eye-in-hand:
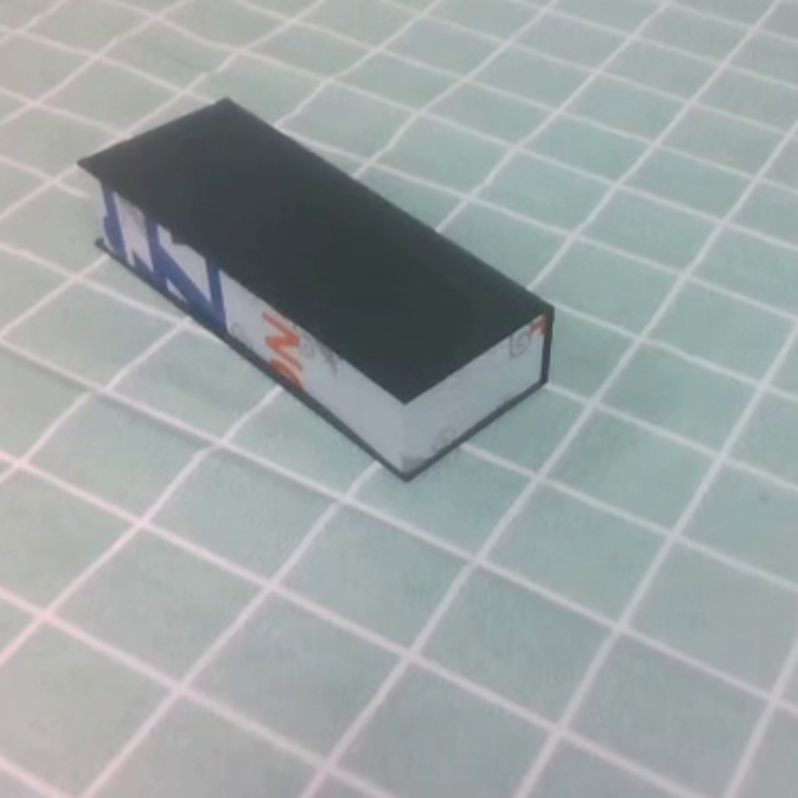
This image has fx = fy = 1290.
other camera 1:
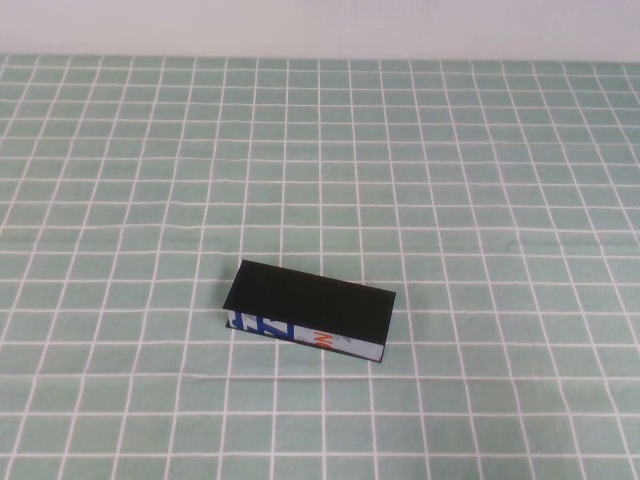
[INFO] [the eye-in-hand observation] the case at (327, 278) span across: 0.07m
